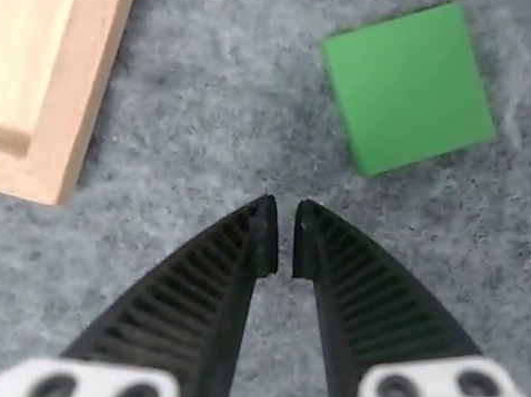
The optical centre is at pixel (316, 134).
> camera frame is x forward, y right, z up. where is the green square, in mm?
(123, 23, 11)
